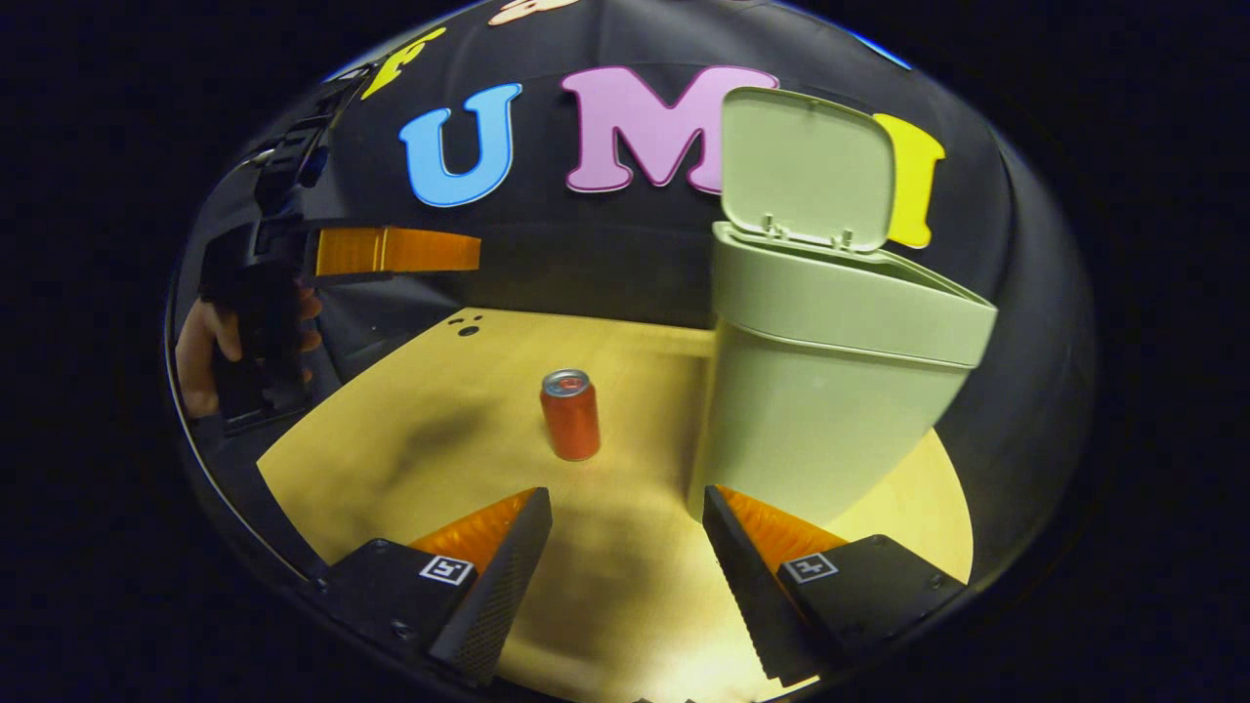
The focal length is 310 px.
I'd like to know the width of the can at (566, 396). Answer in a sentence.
For the can at (566, 396), the width is 5.8 cm.
